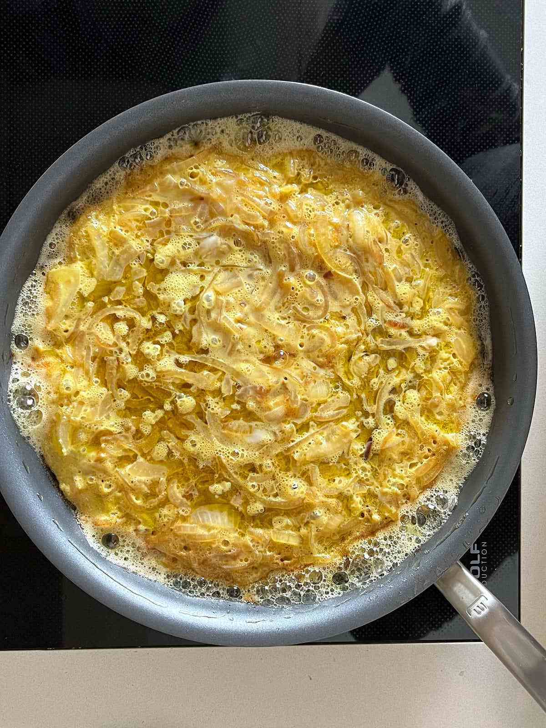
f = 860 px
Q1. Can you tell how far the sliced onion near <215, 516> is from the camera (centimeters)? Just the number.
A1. 42.5

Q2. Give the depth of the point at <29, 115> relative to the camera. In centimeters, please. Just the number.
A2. 45.2

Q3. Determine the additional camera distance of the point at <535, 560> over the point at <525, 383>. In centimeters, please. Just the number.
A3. 6.9

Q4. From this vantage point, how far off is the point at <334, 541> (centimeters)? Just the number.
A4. 43.4

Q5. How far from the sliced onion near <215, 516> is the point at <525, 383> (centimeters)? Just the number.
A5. 16.4

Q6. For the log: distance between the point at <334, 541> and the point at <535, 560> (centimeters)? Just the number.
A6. 12.6

